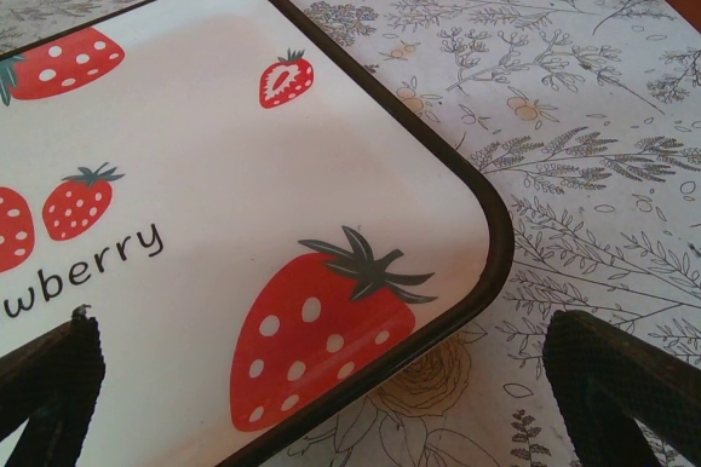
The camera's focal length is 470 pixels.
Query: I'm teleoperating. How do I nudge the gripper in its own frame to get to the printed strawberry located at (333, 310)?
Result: right: 0.5 cm, down: 5.1 cm and forward: 6.5 cm
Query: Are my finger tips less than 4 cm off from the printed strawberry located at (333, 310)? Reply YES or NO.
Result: NO
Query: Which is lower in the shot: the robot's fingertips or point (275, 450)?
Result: point (275, 450)
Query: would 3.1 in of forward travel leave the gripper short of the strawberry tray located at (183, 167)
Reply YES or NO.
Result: YES
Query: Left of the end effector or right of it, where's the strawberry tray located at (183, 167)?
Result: left
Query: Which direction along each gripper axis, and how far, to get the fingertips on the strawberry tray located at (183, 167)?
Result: left: 6.6 cm, down: 2.5 cm and forward: 13.4 cm
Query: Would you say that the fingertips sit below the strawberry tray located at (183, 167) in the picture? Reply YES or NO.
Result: YES
